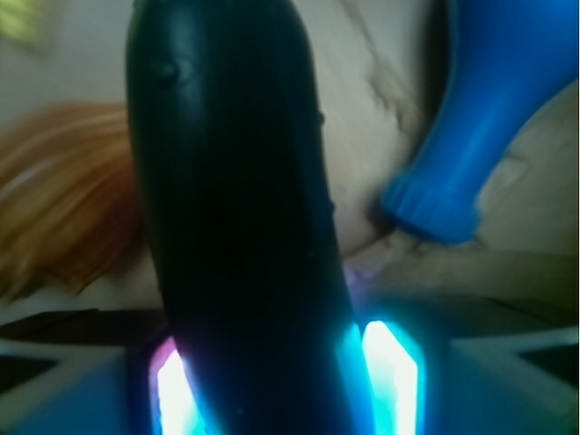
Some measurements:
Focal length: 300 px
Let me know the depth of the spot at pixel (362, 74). I'd estimate 60 mm.
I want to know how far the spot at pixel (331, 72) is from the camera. It's roughly 60 mm from the lens.
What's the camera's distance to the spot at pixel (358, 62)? About 60 mm.
